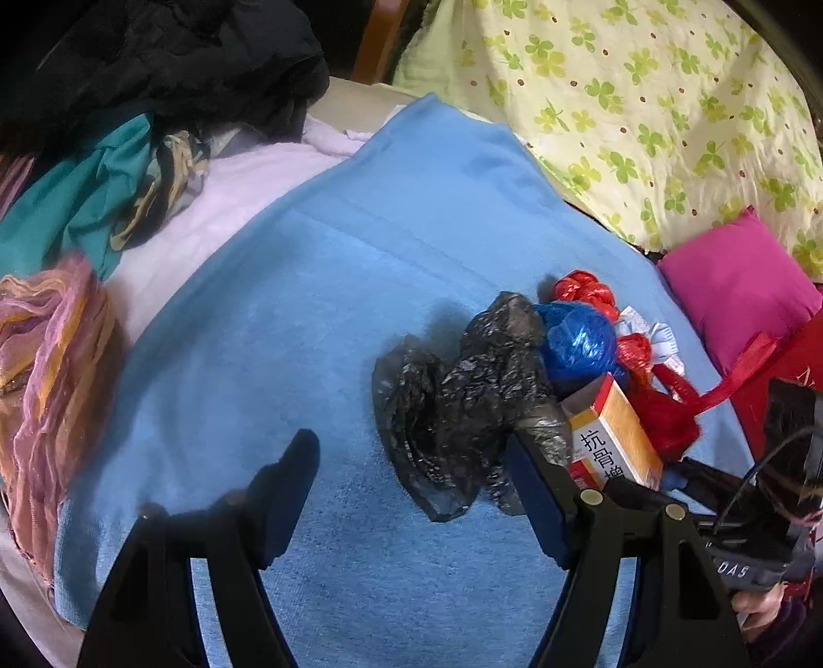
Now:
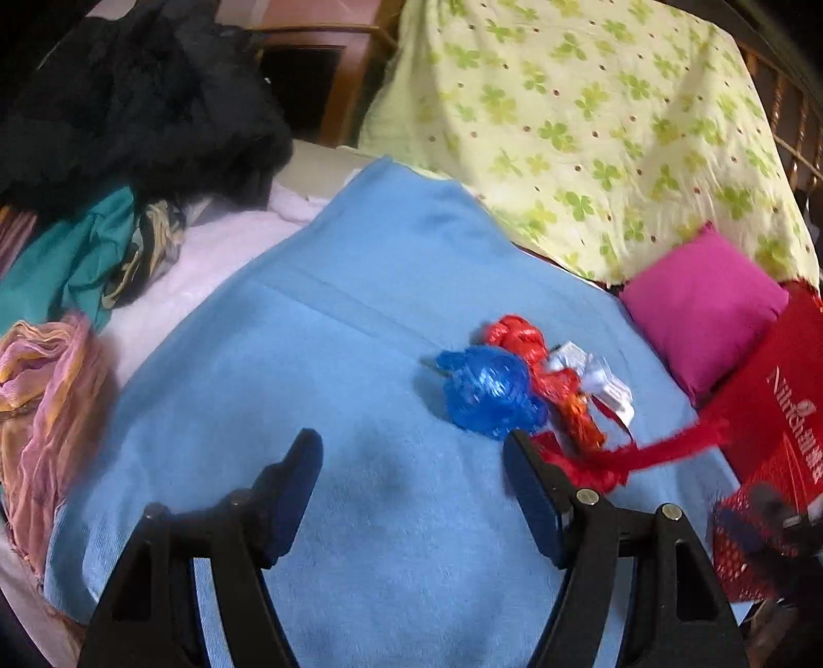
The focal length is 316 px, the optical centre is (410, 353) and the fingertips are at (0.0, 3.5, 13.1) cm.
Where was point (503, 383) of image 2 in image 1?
[598, 344]
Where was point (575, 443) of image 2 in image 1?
[644, 416]
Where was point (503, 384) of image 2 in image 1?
[598, 345]
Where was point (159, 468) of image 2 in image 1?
[183, 444]
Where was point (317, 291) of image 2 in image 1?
[372, 226]
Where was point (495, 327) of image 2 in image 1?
[565, 281]
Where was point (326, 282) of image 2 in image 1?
[381, 217]
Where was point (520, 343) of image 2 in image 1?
[595, 302]
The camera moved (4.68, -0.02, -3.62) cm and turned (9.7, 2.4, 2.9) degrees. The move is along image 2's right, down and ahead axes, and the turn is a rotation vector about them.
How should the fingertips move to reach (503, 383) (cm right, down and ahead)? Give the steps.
Match in image 1: (598, 344)
Lens distortion: too large to triangulate
Estimated depth ≈ 21.6 cm
Right of the camera ≈ 6.6 cm
Down from the camera ≈ 2.1 cm
Offset = (right, down, depth) − fingertips = (6.6, 2.1, 21.6) − (0.0, 3.5, 13.1) = (6.6, -1.4, 8.5) cm
Between the fingers? no
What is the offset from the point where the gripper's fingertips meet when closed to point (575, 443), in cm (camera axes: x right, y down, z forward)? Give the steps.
Match in image 1: (644, 416)
Lens distortion: too large to triangulate
Estimated depth ≈ 25.2 cm
Right of the camera ≈ 15.1 cm
Down from the camera ≈ 8.2 cm
Offset = (right, down, depth) − fingertips = (15.1, 8.2, 25.2) − (0.0, 3.5, 13.1) = (15.1, 4.7, 12.1) cm
Between the fingers? no
